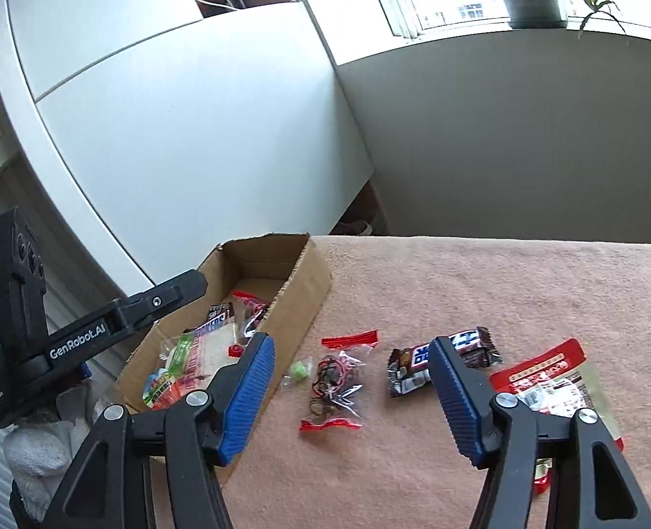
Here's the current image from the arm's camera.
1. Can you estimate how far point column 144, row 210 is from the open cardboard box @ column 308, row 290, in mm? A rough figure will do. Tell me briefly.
Approximately 252 millimeters.
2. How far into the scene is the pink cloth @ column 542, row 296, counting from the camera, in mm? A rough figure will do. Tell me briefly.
The depth is 206 millimeters.
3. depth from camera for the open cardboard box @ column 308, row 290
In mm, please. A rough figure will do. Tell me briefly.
The depth is 291 millimeters.
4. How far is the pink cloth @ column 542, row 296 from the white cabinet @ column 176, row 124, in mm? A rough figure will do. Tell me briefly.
It's about 490 millimeters.
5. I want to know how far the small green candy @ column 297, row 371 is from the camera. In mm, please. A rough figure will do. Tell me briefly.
It's roughly 254 millimeters from the lens.
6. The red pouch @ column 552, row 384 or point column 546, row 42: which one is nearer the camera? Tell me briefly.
Going with the red pouch @ column 552, row 384.
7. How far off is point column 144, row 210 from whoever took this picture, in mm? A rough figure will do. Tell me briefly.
The depth is 345 millimeters.
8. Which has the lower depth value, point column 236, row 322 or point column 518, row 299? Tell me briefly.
Point column 518, row 299 is the nearer one.
